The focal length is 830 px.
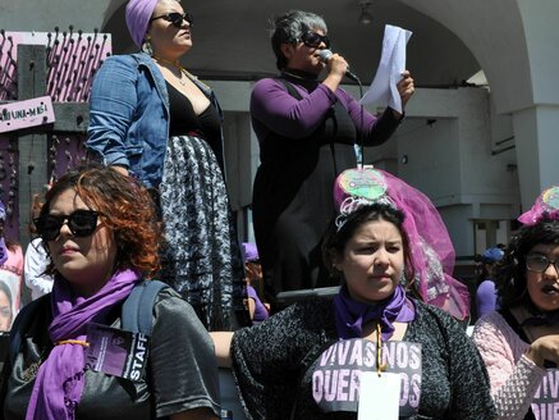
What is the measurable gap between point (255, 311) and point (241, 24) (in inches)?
646

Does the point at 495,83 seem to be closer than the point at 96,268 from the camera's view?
No

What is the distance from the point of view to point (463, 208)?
18.2 meters

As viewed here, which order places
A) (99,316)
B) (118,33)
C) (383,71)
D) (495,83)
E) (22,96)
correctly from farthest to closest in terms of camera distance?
(118,33) > (495,83) > (22,96) > (383,71) > (99,316)

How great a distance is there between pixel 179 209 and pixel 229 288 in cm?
34

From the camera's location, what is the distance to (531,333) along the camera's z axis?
9.66 feet

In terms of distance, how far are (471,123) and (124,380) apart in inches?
663

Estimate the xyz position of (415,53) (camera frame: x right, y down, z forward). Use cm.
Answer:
(366, -423, 2234)

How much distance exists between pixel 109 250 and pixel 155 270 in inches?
5.9

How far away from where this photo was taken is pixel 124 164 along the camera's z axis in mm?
2860

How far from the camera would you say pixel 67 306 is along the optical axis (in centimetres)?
214

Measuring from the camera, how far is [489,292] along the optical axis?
8131 mm

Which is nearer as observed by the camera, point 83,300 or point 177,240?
point 83,300

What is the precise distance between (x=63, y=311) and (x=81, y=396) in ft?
0.76

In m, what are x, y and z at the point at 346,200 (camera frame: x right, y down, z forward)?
(0.23, -0.03, 2.83)

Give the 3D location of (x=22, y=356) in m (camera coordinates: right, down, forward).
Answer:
(-0.66, 0.38, 2.17)

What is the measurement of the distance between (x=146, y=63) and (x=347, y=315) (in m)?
1.28

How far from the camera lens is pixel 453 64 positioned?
68.3 feet

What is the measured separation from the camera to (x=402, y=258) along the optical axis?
250cm

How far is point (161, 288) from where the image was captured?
85.8 inches

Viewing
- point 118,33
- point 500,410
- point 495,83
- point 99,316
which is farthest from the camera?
point 118,33

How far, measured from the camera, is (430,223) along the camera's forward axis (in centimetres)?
311

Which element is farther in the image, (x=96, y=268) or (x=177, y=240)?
(x=177, y=240)
